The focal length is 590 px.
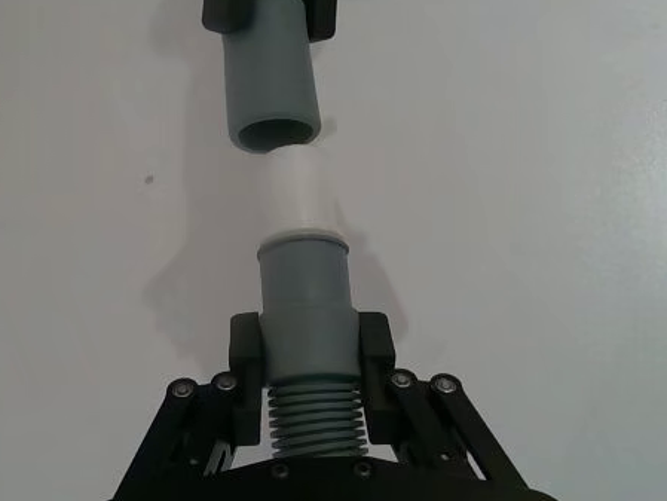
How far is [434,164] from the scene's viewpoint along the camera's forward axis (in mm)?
337

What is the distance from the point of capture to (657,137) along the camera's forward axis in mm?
315

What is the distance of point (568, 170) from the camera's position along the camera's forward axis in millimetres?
319

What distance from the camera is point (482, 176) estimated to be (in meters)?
0.329

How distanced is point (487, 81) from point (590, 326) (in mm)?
152

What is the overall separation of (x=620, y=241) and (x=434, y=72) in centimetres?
14.4

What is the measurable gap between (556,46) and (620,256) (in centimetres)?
13.0

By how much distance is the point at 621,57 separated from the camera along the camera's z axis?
33.6 cm

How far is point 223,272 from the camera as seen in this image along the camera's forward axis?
0.328 m

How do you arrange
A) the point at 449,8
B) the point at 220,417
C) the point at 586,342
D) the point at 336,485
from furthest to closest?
the point at 449,8
the point at 586,342
the point at 220,417
the point at 336,485

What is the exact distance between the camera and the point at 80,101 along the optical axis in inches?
16.12

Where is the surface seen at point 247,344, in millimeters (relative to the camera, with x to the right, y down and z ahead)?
(-25, 27, 166)

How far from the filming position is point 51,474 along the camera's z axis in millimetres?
285

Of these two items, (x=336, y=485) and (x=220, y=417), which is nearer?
(x=336, y=485)

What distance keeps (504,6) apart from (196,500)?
34.6cm

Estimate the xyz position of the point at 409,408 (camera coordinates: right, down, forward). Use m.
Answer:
(0.019, 0.041, 0.152)

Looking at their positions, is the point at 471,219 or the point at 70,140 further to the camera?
the point at 70,140

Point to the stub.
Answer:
[303,199]
